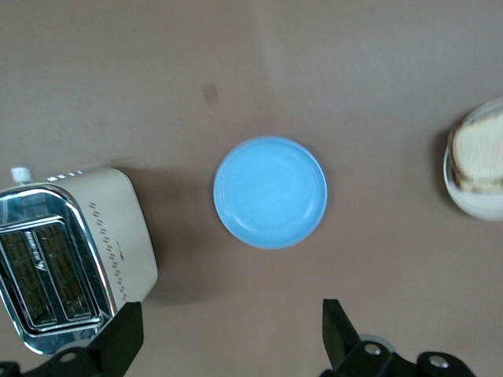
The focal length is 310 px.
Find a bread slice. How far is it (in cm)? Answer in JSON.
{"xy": [475, 143], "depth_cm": 50.9}
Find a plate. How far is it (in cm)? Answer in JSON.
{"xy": [269, 186], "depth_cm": 54.9}
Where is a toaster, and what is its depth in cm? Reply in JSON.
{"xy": [77, 259], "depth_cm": 40.7}
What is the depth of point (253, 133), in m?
0.54
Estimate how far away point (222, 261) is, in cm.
59.2
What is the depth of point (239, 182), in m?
0.55
